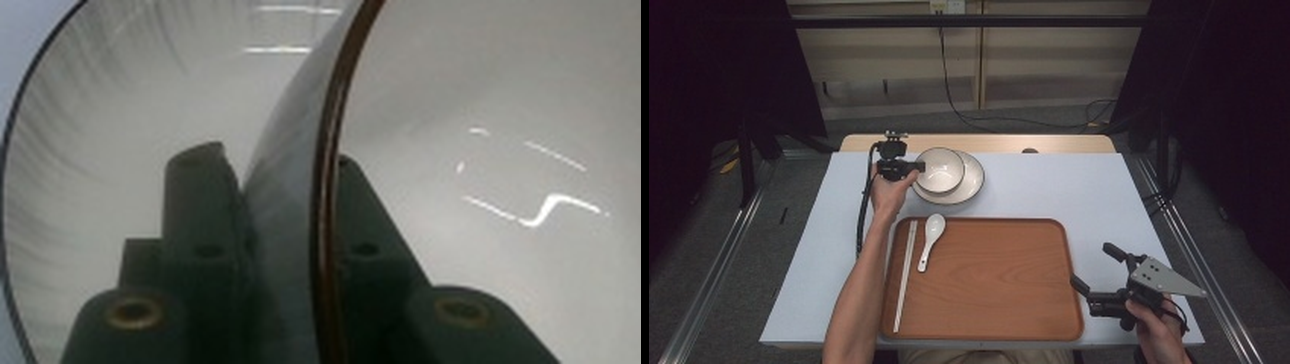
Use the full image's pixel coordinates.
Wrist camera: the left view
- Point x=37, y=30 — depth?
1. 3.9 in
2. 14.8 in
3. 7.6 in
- 3
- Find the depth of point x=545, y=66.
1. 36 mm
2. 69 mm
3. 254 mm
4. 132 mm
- 4
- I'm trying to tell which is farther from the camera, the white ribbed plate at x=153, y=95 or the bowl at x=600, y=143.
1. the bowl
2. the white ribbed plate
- 2
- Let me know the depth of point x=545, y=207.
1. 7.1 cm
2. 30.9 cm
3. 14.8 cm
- 3
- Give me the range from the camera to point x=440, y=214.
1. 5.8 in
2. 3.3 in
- 1
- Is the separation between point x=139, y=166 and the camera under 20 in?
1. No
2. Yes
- 2
